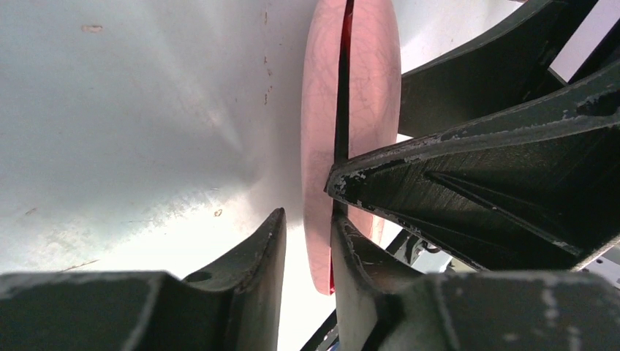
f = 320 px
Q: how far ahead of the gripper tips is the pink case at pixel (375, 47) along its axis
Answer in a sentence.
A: The forward distance from the fingertips along the gripper's axis to the pink case is 0.021 m.
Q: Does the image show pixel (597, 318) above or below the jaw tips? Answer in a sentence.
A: In the image, pixel (597, 318) is below the jaw tips.
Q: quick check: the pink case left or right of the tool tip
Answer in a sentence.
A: To grasp the pink case, the jaws have to slide right.
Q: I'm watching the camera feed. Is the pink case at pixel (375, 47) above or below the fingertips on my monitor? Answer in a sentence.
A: In the picture, the pink case at pixel (375, 47) is above the fingertips.
